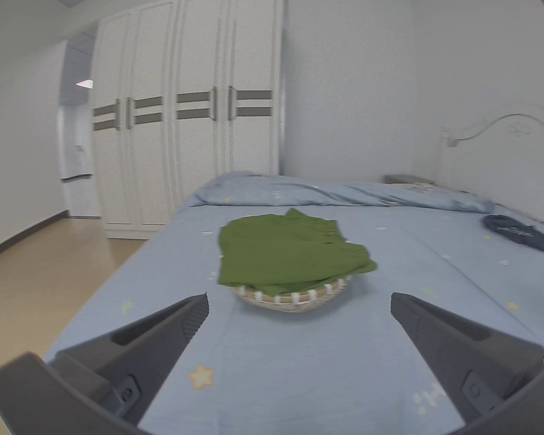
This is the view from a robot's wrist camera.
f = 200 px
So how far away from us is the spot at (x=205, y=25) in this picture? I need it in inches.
Approximately 39.3 in.
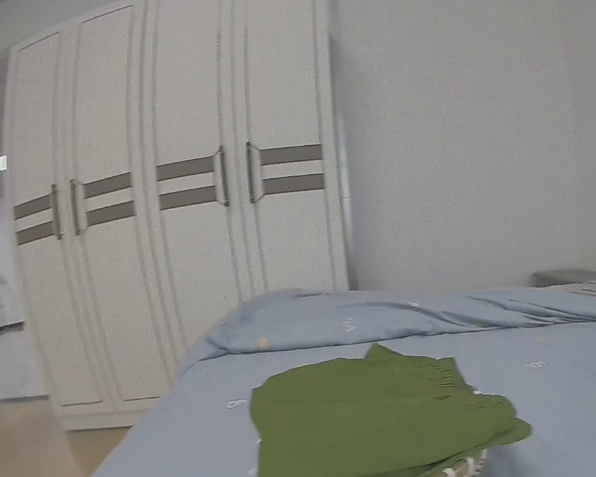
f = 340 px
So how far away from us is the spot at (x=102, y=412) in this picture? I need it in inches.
Approximately 59.1 in.
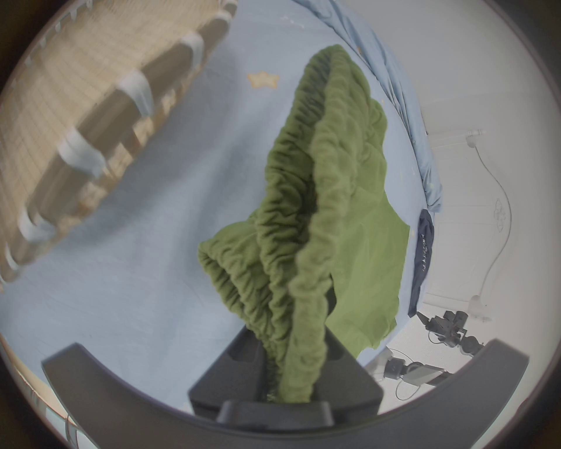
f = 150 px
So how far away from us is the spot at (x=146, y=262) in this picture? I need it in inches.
Approximately 3.5 in.
